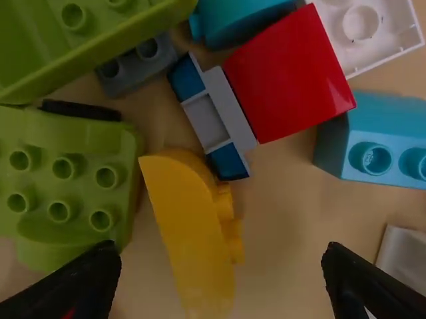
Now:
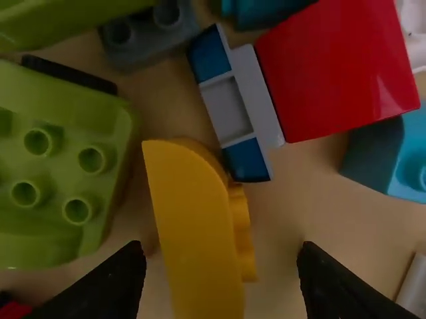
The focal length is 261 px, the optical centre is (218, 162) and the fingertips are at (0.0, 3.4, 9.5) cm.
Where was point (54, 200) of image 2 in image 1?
[82, 214]
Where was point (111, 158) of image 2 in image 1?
[122, 173]
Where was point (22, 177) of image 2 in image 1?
[54, 198]
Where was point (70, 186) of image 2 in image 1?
[92, 201]
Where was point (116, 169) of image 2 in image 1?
[127, 182]
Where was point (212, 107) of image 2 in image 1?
[194, 121]
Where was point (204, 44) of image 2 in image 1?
[180, 70]
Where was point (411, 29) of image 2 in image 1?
[353, 36]
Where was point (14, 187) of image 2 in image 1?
[49, 206]
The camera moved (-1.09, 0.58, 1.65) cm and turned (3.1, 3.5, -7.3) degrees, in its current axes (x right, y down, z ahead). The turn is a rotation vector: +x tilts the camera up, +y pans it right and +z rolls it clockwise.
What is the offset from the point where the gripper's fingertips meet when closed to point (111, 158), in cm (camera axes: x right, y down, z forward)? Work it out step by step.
Same point in image 1: (122, 173)
Lens distortion: small
With the camera's turn undone = (122, 173) rotated by (-3.1, -3.5, 7.3) degrees = (102, 174)
Shift in y = 174 - 158 = 16 px
Pixels from centre = 174 - 162 = 12 px
Depth = (focal length × move down - pixels from centre × move ahead) / shift = (261 × 0.58 - 12 × 1.65) / 16 = (151.38 - 19.8) / 16 = 131.58 / 16 = 8.2 cm
Right of the camera = (x - centre x) × depth / focal length = (111 - 218) × 8.2 / 261 = -3.4 cm
Down from the camera = (y - centre y) × depth / focal length = (158 - 162) × 8.2 / 261 = -0.1 cm
Offset = (right, down, depth) - fingertips = (-3.4, -0.1, 8.2) - (0.0, 3.4, 9.5) = (-3.4, -3.5, -1.3) cm
Between the fingers? no
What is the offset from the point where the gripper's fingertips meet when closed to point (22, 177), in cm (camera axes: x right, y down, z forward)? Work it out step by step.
Same point in image 1: (54, 198)
Lens distortion: small
With the camera's turn undone = (54, 198) rotated by (-3.1, -3.5, 7.3) degrees = (25, 191)
Shift in y = 191 - 177 = 14 px
Pixels from centre = 191 - 162 = 29 px
Depth = (focal length × move down - pixels from centre × move ahead) / shift = (261 × 0.58 - 29 × 1.65) / 14 = (151.38 - 47.85) / 14 = 103.53 / 14 = 7.4 cm
Right of the camera = (x - centre x) × depth / focal length = (22 - 218) × 7.4 / 261 = -5.6 cm
Down from the camera = (y - centre y) × depth / focal length = (177 - 162) × 7.4 / 261 = 0.4 cm
Offset = (right, down, depth) - fingertips = (-5.6, 0.4, 7.4) - (0.0, 3.4, 9.5) = (-5.6, -3.0, -2.1) cm
Between the fingers? no
